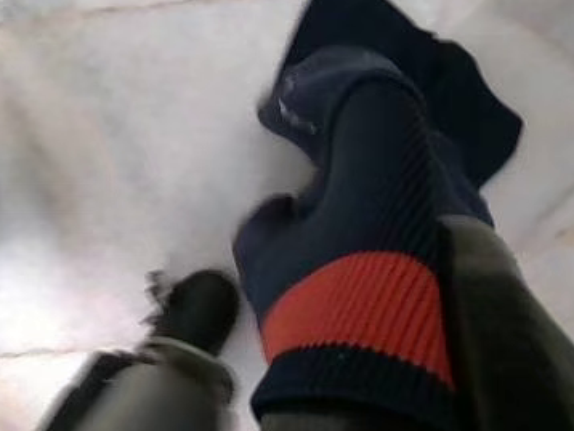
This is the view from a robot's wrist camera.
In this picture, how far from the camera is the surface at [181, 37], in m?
It's 0.615 metres away.

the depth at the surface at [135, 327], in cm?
I'd estimate 64.6 centimetres.

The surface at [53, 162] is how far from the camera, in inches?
Close to 24.9 inches.

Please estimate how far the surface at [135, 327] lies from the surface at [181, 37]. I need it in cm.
approx 28.5 centimetres

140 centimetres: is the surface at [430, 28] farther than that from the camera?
No.

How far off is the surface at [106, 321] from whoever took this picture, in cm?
That's 64.7 centimetres.

